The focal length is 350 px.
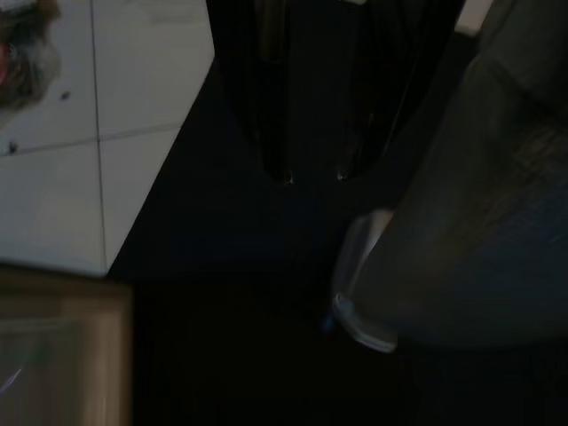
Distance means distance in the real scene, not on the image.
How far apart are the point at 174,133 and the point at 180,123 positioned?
0.078 ft

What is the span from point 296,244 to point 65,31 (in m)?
0.710

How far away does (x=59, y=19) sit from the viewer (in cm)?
77.5

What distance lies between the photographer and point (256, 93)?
0.073 meters

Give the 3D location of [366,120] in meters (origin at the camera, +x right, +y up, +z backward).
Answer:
(0.019, 0.024, -0.080)

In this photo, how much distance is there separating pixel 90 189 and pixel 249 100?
73.4 cm

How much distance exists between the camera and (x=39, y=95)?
0.747m

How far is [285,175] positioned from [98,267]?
2.183ft

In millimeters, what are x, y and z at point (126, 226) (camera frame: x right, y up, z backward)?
(-302, -5, -668)

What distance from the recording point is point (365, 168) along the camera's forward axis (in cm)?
9.3

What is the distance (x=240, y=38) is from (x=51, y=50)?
92.9cm

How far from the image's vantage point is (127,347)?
1.926 feet

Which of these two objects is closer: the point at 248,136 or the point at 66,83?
the point at 248,136

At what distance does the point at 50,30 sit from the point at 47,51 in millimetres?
53

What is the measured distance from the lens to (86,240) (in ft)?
2.220

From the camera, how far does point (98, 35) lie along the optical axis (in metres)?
0.765

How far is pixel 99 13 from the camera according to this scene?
2.547 feet

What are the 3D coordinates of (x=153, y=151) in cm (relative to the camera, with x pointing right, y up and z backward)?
(-26.0, 14.6, -69.7)

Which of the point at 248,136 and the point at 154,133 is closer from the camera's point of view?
the point at 248,136

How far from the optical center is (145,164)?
695 millimetres
